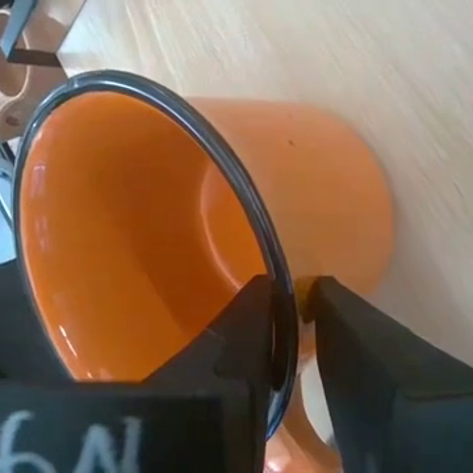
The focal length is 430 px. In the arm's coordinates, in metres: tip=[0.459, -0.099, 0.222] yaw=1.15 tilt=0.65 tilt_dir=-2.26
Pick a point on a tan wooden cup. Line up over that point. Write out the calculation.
Tan wooden cup: at (16, 59)
Spot straight below the gripper: (383, 259)
Gap right in the picture ≈ -0.213 m
Gap up in the picture ≈ 0.092 m
Picture right, in the arm's axes = (cos(yaw), sin(yaw)) = (cos(1.15), sin(1.15)) = (0.408, 0.913)
Picture up, in the arm's axes = (-sin(yaw), cos(yaw)) = (-0.913, 0.408)
Move = gap right * picture right + gap up * picture up = -0.213 * (0.408, 0.913) + 0.092 * (-0.913, 0.408) = (-0.171, -0.157) m
New position = tip + move = (0.459, -0.099) + (-0.171, -0.157) = (0.288, -0.256) m
Length of the move = sqrt((-0.171)^2 + (-0.157)^2) = 0.232 m
Already lined up (within 0.02 m)? 0.232 >= 0.02, so no
